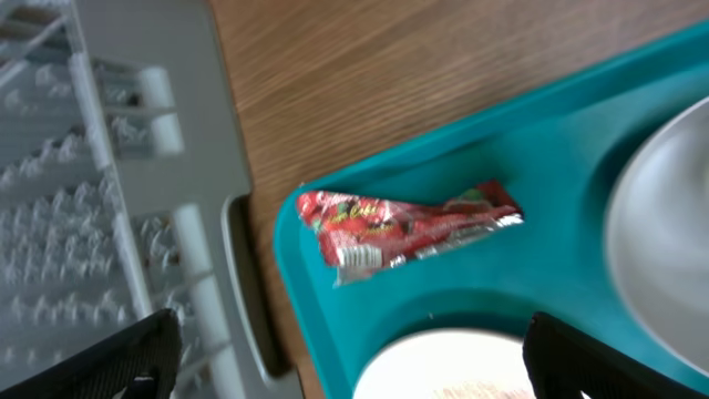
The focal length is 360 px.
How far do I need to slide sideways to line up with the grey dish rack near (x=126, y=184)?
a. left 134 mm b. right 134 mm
a

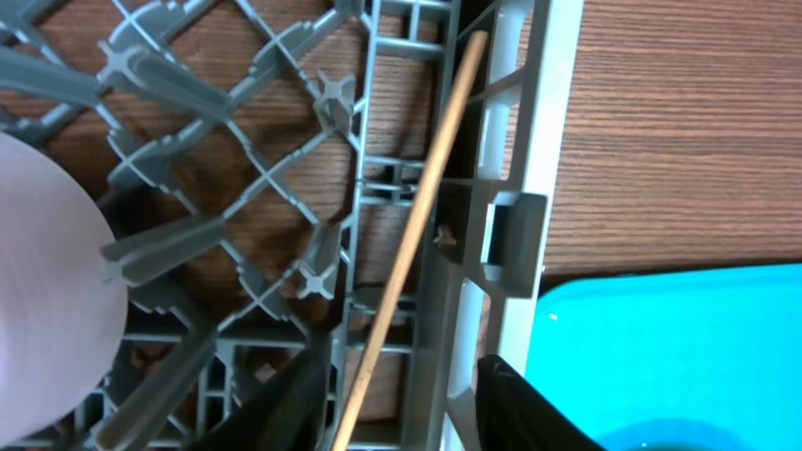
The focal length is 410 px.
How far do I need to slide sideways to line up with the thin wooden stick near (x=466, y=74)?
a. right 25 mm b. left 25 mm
a

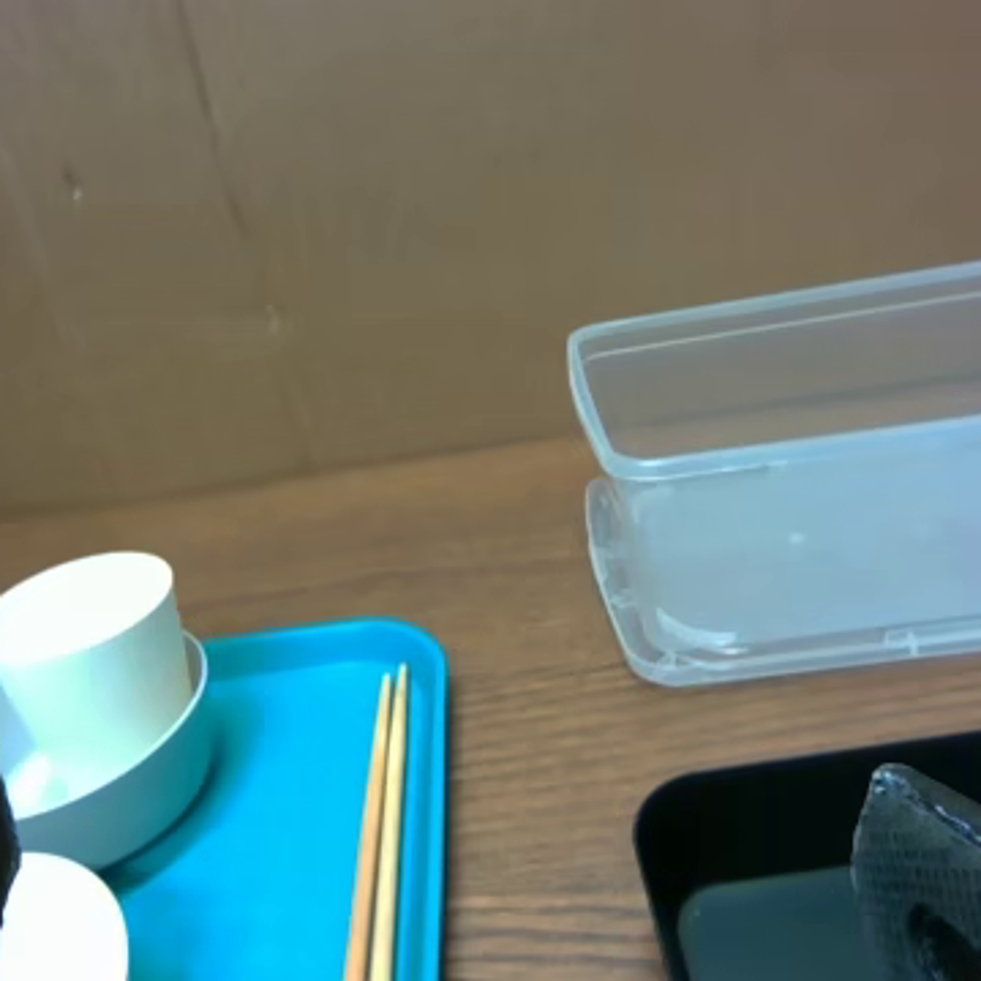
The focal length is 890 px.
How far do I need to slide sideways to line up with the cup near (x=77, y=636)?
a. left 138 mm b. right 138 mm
a

